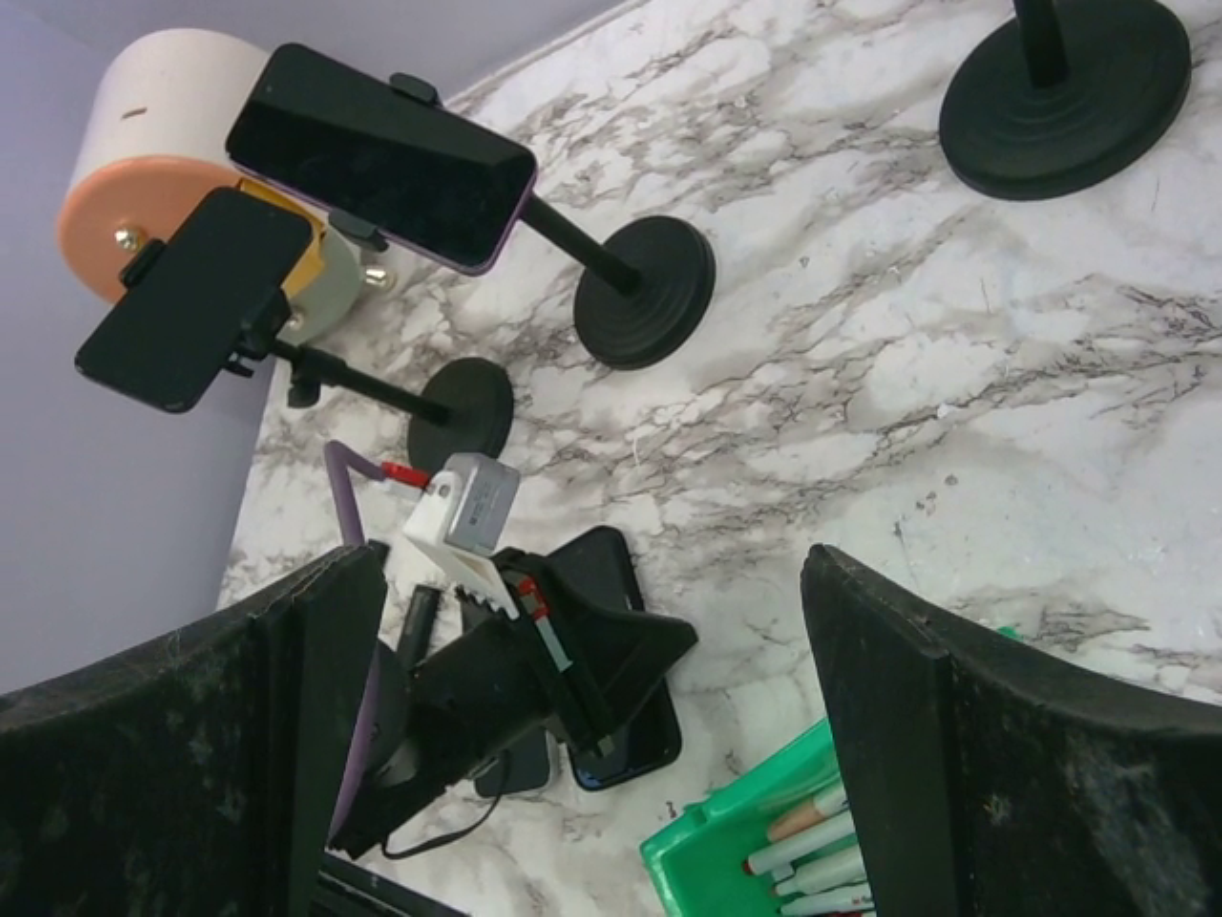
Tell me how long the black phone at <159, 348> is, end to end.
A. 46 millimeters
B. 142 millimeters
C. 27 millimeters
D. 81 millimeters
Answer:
B
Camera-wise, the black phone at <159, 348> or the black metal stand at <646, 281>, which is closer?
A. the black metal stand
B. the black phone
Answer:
B
